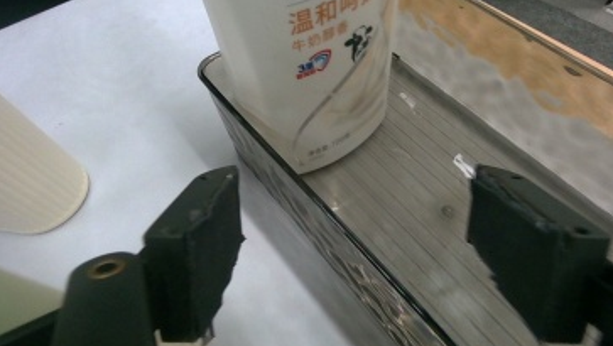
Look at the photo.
Operator: State how much farther from the camera the surface at x=0, y=221 is than the surface at x=595, y=132. Use a full sentence.
Robot: Along the depth axis, the surface at x=0, y=221 lies beyond the surface at x=595, y=132 by 3.2 cm.
Operator: Is the surface at x=466, y=167 or the tray @ x=321, y=220 the nearer one? Use a full sentence.
Robot: In this photo, of the surface at x=466, y=167 and the tray @ x=321, y=220, the one closer to the camera is the tray @ x=321, y=220.
Operator: Check: the surface at x=573, y=19 nearer than 71 cm to camera? (Y/N)
Robot: N
Operator: Which lies at the greater depth: the surface at x=446, y=340 or the surface at x=244, y=333? Use a full sentence.
Robot: Measured from the camera, the farther of the surface at x=446, y=340 and the surface at x=244, y=333 is the surface at x=244, y=333.
Operator: Estimate depth: the surface at x=73, y=118. Use a full sentence.
Robot: Measured from the camera, the surface at x=73, y=118 is 28.8 cm away.
